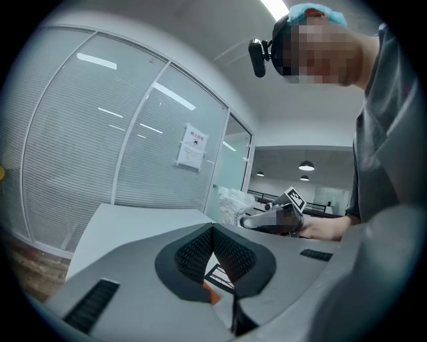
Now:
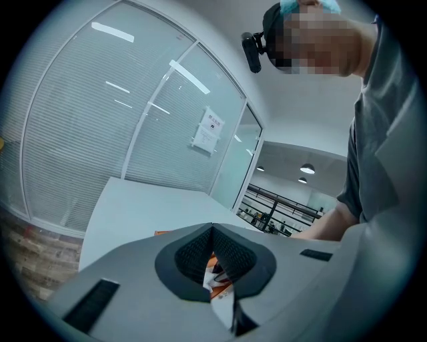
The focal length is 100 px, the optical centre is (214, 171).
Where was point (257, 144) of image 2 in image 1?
[249, 151]
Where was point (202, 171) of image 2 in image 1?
[192, 188]
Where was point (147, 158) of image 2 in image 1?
[134, 182]
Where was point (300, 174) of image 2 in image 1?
[300, 173]
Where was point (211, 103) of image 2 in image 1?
[192, 119]
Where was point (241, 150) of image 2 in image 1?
[235, 159]
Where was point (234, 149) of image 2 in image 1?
[224, 160]
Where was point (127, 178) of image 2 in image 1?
[116, 203]
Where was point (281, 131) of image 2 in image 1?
[271, 134]
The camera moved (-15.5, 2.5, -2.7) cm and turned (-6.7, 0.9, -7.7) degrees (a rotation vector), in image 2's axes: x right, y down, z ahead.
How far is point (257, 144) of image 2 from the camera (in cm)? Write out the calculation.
Match in image 1: (249, 151)
Lens distortion: small
Without the rotation = (249, 151) rotated by (6.7, -0.9, 7.7) degrees = (251, 144)
Parallax in x = 251 - 257 = -6 px, too small to triangulate
Depth ≈ 209.2 cm
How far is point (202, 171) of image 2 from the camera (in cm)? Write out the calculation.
Match in image 1: (192, 188)
Lens distortion: small
Without the rotation = (192, 188) rotated by (6.7, -0.9, 7.7) degrees = (189, 173)
Parallax in x = 189 - 202 = -13 px
Pixels from centre = 189 - 214 = -25 px
Depth = (focal length * move right - pixels from centre * move ahead) / parallax = (100 * (-15.5) - (-25) * (-2.7)) / (-13) = (-1550 - 67.5) / (-13) = -1617.5 / (-13) = 124.4 cm
